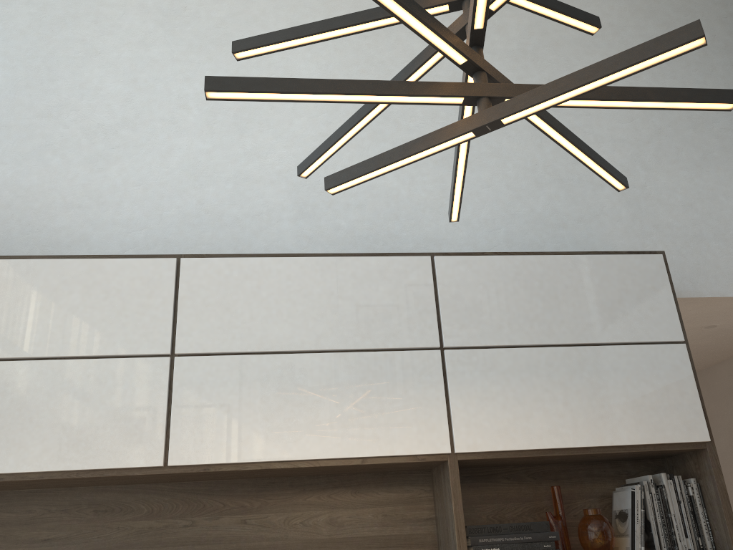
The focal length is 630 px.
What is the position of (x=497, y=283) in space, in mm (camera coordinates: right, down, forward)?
(525, 36, 2550)

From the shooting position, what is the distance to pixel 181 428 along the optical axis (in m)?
2.21

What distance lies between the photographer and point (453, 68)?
3407 millimetres

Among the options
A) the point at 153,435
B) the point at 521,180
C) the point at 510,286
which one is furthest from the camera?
the point at 521,180

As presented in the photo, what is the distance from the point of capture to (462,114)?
117 cm

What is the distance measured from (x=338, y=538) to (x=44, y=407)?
3.83 feet

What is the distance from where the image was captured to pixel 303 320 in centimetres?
241

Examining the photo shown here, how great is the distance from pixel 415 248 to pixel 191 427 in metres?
1.30

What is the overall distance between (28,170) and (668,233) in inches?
121

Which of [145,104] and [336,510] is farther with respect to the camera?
[145,104]

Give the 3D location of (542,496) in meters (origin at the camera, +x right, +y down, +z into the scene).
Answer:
(0.71, 0.90, 2.57)

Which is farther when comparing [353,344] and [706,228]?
[706,228]

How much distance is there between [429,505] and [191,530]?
918 mm

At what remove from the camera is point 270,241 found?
114 inches

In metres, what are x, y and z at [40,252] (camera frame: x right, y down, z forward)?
(-1.42, -0.10, 2.76)

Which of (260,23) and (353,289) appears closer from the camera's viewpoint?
(353,289)

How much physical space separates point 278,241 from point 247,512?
1.16m

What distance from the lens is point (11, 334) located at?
2.27 metres

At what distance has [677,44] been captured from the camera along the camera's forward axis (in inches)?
32.2

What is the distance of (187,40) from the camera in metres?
3.29

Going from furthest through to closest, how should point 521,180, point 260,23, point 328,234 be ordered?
point 260,23, point 521,180, point 328,234

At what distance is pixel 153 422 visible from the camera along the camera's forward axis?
86.8 inches

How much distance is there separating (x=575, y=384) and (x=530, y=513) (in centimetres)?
56
